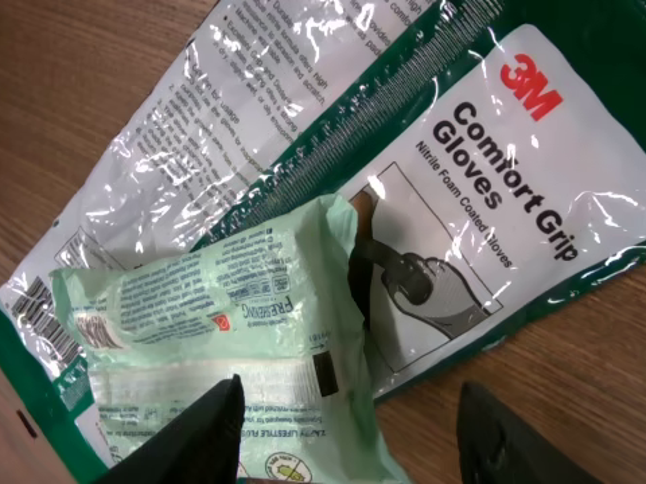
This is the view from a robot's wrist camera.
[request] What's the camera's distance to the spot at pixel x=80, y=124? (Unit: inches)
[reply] 7.5
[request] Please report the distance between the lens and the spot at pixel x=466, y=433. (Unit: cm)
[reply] 8.6
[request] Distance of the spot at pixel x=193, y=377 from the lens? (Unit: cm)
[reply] 13.8
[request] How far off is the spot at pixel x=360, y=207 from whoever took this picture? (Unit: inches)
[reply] 5.1
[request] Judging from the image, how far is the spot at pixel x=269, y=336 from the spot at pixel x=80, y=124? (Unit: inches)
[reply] 5.4
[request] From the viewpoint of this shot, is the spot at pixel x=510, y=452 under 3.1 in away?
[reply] Yep
